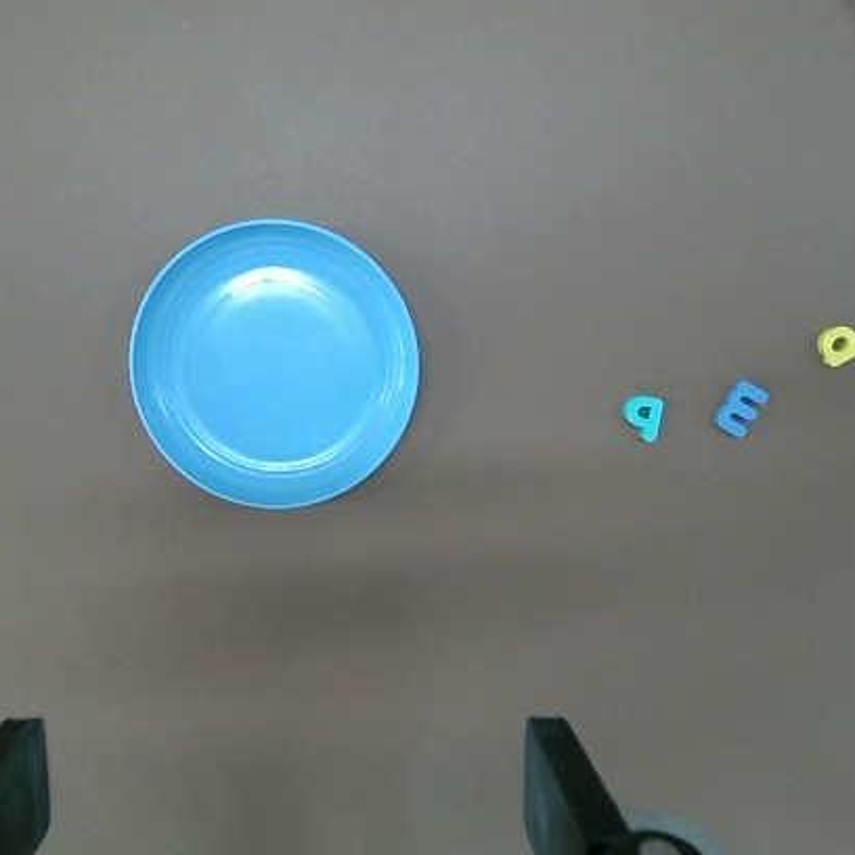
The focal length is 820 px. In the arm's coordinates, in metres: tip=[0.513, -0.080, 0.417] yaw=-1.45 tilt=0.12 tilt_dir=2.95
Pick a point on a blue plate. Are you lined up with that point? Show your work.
Blue plate: at (273, 363)
Where the gripper would land: (346, 396)
Offset right in the image: about -0.051 m
Offset up in the image: about 0.023 m
Image right, in the arm's axes = (cos(yaw), sin(yaw)) = (cos(-1.45), sin(-1.45)) = (0.121, -0.993)
Image up, in the arm's axes = (-sin(yaw), cos(yaw)) = (0.993, 0.121)
Move = offset right * image right + offset up * image up = -0.051 * (0.121, -0.993) + 0.023 * (0.993, 0.121) = (0.017, 0.053) m
Target = tip + move = (0.513, -0.080) + (0.017, 0.053) = (0.530, -0.027) m
Length of the move = sqrt(0.017^2 + 0.053^2) = 0.056 m
Lined up (within 0.02 m)? 0.056 >= 0.02, so no
